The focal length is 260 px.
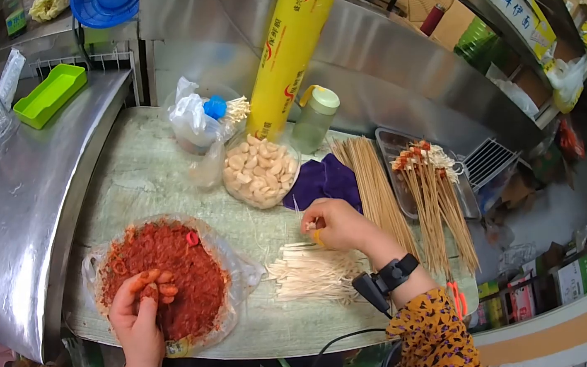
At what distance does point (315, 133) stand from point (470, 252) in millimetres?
510

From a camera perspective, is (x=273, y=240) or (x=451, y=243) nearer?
(x=273, y=240)

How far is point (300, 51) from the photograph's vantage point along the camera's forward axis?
38.5 centimetres

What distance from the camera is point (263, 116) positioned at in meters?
0.506

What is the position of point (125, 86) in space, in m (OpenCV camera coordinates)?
(-0.369, -0.224, 0.448)

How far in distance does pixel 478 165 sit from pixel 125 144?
130.6 centimetres

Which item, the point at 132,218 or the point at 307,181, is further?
the point at 307,181

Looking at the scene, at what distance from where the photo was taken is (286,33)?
13.85 inches

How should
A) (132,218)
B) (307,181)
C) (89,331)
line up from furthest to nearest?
1. (307,181)
2. (132,218)
3. (89,331)

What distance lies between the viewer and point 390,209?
0.570 m

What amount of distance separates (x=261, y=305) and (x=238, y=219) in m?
0.164

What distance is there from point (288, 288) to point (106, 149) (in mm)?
481

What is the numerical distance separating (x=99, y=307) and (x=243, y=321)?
9.10 inches

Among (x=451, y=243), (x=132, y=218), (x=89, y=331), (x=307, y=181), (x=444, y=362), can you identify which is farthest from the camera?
(x=451, y=243)

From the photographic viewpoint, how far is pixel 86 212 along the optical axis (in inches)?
14.19

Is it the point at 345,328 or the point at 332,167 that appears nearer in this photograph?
the point at 345,328

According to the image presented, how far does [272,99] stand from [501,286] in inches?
79.83

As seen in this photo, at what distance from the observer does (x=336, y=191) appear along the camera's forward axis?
1.808ft

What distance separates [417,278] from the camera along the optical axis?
12.12 inches

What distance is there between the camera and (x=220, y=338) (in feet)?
0.950

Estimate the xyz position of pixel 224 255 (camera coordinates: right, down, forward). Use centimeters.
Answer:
(-10.2, 10.6, 35.8)

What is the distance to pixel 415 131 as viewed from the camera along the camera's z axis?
79.5cm

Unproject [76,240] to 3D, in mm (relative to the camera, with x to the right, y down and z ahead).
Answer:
(-395, 97, 331)
